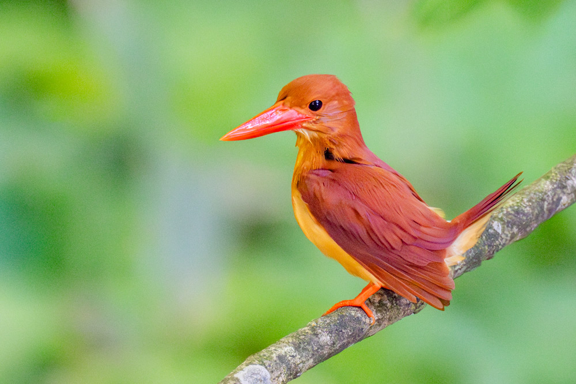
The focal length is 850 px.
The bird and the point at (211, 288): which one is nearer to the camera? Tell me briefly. The nearer one is the bird.
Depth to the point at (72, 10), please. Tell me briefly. Approximately 65 cm.
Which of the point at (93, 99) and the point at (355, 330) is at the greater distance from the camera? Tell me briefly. Probably the point at (93, 99).
